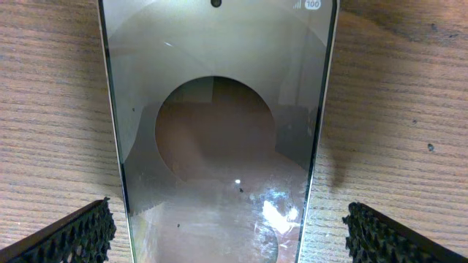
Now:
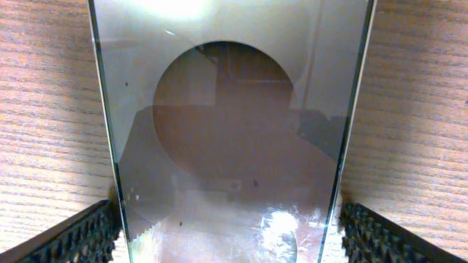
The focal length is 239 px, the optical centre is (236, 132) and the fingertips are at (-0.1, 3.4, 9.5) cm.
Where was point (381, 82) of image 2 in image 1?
[344, 106]
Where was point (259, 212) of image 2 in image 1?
[245, 215]
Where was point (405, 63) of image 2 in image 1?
[363, 90]
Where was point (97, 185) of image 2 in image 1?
[105, 182]
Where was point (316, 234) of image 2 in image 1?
[294, 232]
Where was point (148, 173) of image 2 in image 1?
[150, 171]
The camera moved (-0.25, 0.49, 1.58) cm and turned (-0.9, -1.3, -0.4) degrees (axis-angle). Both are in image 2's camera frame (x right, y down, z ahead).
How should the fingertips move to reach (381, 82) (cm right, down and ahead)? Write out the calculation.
Same point in image 1: (344, 106)
Lens distortion: small
Corrected for the turn = (344, 106) rotated by (0.9, 1.3, 0.4) degrees = (351, 103)
Shift in x = 351 - 381 = -30 px
Pixels from centre = 351 - 236 = 115 px
Depth = (focal length * move right - pixels from centre * move ahead) / shift = (239 * (-0.25) - 115 * 1.58) / (-30) = (-59.75 - 181.7) / (-30) = -241.45 / (-30) = 8.0 cm
Right of the camera = (x - centre x) * depth / focal length = (381 - 236) * 8.0 / 239 = 4.9 cm
Down from the camera = (y - centre y) * depth / focal length = (82 - 132) * 8.0 / 239 = -1.7 cm
Offset = (right, down, depth) - fingertips = (4.9, -1.7, 8.0) - (-0.1, 3.4, 9.5) = (5.0, -5.1, -1.5) cm
Would the fingertips close on that exact spot? no
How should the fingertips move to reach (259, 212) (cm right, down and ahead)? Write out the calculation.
Same point in image 1: (245, 215)
Lens distortion: small
Corrected for the turn = (245, 215) rotated by (0.9, 1.3, 0.4) degrees = (250, 211)
Shift in x = 250 - 259 = -9 px, too small to triangulate
Depth ~ 9.3 cm
Right of the camera = (x - centre x) * depth / focal length = (259 - 236) * 9.3 / 239 = 0.9 cm
Down from the camera = (y - centre y) * depth / focal length = (212 - 132) * 9.3 / 239 = 3.1 cm
Offset = (right, down, depth) - fingertips = (0.9, 3.1, 9.3) - (-0.1, 3.4, 9.5) = (1.0, -0.3, -0.2) cm
Would the fingertips close on that exact spot? yes
